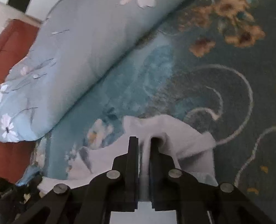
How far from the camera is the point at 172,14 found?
0.759ft

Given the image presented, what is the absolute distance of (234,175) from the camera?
4.33 inches

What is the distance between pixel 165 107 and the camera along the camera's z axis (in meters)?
0.192

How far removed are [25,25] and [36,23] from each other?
0.644 feet

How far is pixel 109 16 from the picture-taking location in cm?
28.7

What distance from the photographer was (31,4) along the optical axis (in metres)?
1.233

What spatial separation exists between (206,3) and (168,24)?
0.234ft

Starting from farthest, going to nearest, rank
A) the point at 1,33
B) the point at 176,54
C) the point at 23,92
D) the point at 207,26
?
the point at 1,33
the point at 23,92
the point at 176,54
the point at 207,26

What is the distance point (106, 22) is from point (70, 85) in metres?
0.190

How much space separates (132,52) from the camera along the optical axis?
0.948ft

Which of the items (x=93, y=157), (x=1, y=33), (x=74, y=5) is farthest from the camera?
(x=1, y=33)

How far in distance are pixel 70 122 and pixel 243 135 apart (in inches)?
16.93

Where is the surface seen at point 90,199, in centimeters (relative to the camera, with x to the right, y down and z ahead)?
(-2.1, 3.9, 6.4)

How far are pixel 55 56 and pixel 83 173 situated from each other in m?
0.657

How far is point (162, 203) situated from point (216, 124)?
0.093 metres

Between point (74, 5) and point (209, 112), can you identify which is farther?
point (74, 5)

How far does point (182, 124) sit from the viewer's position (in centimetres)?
16.5

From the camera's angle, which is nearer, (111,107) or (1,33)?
(111,107)

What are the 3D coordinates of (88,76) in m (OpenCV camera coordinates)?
(-0.111, -0.078, 0.357)

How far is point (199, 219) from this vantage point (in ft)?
0.169

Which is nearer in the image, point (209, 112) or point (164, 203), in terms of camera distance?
point (164, 203)

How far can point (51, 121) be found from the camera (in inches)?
21.51

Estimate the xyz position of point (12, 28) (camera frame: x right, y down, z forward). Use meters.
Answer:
(-1.184, -0.747, 1.103)
